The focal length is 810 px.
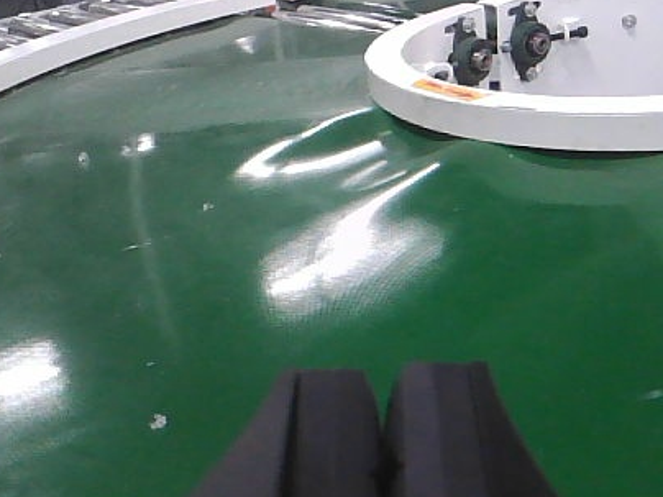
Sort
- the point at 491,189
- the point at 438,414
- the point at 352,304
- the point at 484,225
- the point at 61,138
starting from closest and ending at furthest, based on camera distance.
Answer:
the point at 438,414 → the point at 352,304 → the point at 484,225 → the point at 491,189 → the point at 61,138

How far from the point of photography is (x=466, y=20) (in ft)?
3.25

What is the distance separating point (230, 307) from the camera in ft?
1.56

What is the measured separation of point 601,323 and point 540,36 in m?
0.72

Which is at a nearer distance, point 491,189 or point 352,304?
point 352,304

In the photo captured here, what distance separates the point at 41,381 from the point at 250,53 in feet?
2.44

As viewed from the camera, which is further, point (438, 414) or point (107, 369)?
point (107, 369)

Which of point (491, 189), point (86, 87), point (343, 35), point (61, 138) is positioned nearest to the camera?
point (491, 189)

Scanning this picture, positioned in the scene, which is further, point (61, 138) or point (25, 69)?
point (25, 69)

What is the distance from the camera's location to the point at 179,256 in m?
0.55

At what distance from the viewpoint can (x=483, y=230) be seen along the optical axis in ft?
1.70

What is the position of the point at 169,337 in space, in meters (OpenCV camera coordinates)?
(-0.089, 0.049, 0.456)

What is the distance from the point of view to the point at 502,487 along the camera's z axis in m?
0.09

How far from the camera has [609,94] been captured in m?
1.10

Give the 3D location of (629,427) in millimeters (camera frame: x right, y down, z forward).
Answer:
(125, 75, 337)

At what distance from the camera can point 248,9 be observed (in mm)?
1380

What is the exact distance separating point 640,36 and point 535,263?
73.7 cm

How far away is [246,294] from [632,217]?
0.25m

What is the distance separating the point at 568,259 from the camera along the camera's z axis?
469 millimetres

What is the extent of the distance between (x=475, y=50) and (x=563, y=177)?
45.4 centimetres

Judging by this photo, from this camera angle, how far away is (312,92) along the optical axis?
87.2 cm

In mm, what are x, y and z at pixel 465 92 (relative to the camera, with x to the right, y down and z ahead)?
(113, -132, 672)

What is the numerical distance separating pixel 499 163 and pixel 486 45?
0.42 metres
